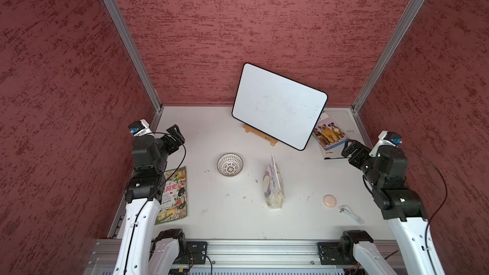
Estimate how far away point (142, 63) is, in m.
1.042
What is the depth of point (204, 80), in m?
1.125
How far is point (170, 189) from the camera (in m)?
0.901
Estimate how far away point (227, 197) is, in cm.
89.0
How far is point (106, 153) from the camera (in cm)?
82.4
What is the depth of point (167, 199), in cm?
87.6
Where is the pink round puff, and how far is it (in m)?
(329, 201), 0.865 m
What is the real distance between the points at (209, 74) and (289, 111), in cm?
47.2
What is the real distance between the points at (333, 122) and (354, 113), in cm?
23.6
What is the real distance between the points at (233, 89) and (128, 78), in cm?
51.7
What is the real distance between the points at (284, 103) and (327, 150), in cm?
32.1
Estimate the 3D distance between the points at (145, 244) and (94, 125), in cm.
52.9
